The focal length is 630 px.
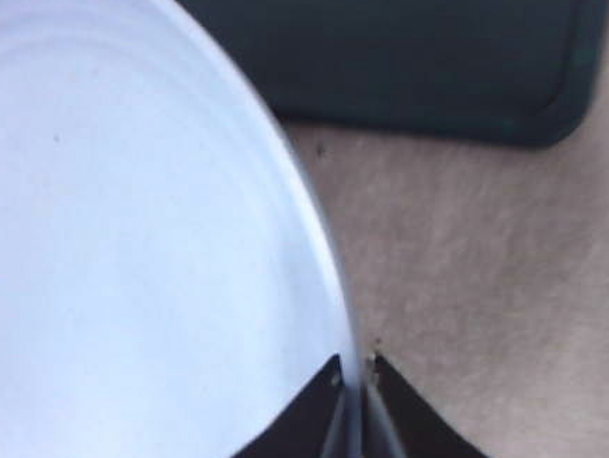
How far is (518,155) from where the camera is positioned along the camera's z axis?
26.7cm

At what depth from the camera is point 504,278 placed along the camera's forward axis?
0.852 ft

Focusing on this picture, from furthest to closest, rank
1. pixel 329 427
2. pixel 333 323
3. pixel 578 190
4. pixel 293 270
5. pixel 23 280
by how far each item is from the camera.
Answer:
pixel 578 190 > pixel 23 280 > pixel 293 270 > pixel 333 323 > pixel 329 427

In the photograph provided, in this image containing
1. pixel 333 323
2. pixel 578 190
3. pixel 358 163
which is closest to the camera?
pixel 333 323

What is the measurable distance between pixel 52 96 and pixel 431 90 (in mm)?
164

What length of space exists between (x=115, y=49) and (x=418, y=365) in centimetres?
17.4

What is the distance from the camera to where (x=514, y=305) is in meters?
0.256

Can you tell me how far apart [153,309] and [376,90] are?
15.8 centimetres

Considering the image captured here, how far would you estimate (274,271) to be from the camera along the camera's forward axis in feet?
0.505

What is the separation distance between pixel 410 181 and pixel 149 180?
0.143 metres

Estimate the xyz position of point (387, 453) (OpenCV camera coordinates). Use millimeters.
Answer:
(13, 34, 94)

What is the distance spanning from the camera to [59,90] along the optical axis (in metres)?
0.171

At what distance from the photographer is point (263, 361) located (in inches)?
6.33

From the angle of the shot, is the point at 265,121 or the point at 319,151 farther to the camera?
the point at 319,151

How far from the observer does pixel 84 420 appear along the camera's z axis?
0.640 ft

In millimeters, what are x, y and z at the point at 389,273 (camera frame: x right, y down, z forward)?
(37, 20, 276)

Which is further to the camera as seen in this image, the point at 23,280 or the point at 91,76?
the point at 23,280

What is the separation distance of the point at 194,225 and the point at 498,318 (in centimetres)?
14.8

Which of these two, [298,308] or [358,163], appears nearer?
[298,308]

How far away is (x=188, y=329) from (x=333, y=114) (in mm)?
151

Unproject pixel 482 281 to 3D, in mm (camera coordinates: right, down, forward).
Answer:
(75, 22, 262)

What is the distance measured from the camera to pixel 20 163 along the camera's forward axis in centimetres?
18.5

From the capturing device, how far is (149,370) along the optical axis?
18.1cm
